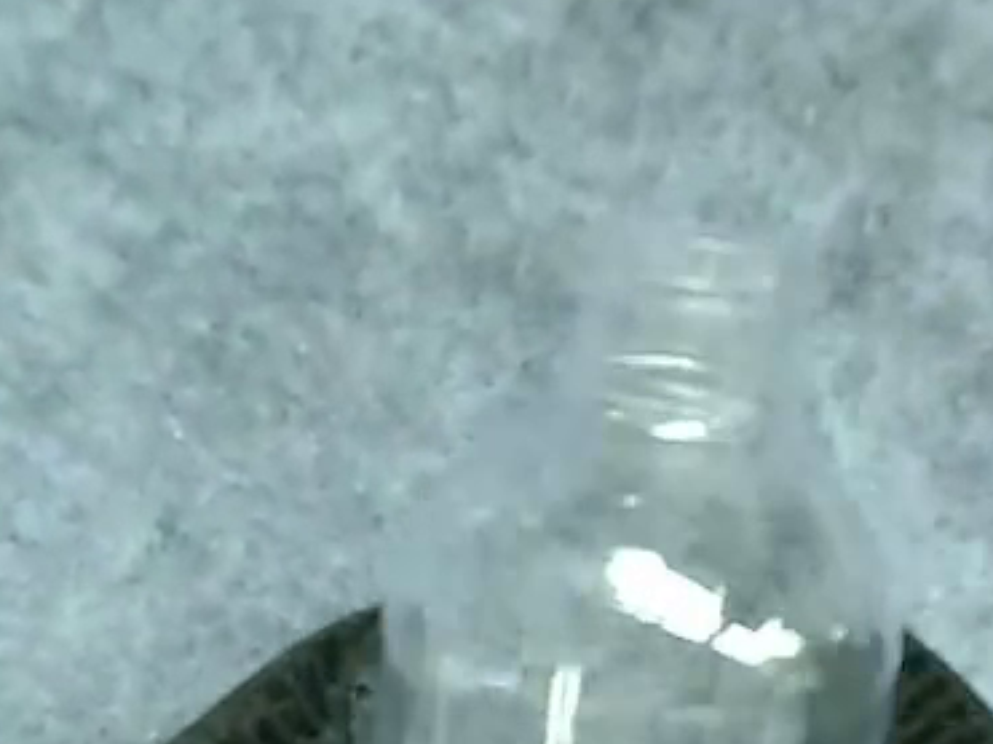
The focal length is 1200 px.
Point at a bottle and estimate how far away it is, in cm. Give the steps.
Pixel: (627, 729)
Endpoints: (387, 631), (891, 674)
Size in the image = sqrt((891 - 387)^2 + (674 - 631)^2) = 506 px
Physical size ≈ 4.9 cm
Distance from the camera = focal length * physical size / size in the image = 1200 * 4.9 / 506 = 11.6 cm
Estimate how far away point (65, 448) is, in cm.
11.8
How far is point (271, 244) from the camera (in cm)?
11.4
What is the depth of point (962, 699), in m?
0.11
